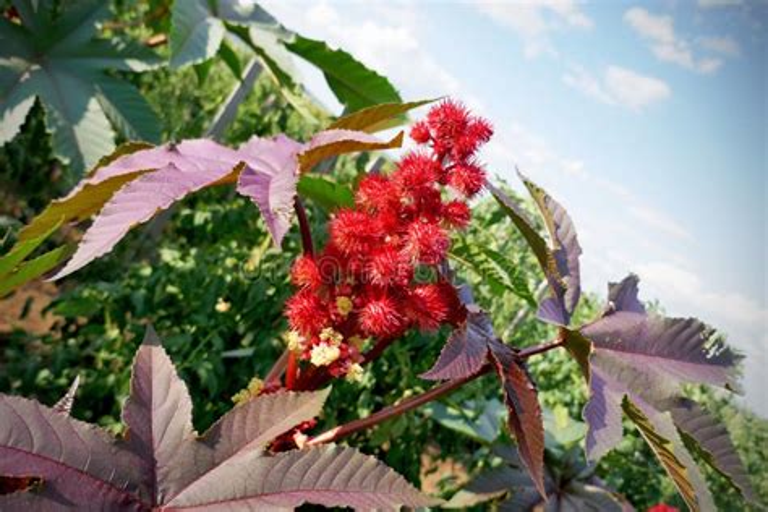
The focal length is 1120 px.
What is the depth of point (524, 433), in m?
0.61
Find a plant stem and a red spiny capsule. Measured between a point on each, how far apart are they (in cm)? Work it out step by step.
Plant stem: at (423, 397), depth ~ 66.8 cm
Red spiny capsule: at (426, 242), depth ~ 59.1 cm
Gap across the image ~ 9.2 cm
Depth gap = 66.8 - 59.1 = 7.7 cm
Total distance = sqrt(gap across the image**2 + depth gap**2) = sqrt(9.2**2 + 7.7**2) = 12.0 cm
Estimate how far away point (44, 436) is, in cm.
52.2
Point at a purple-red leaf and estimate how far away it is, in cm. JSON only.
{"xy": [159, 420], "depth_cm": 56.4}
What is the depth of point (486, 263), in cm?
71.7
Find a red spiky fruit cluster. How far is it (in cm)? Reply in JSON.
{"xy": [391, 247], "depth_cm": 60.1}
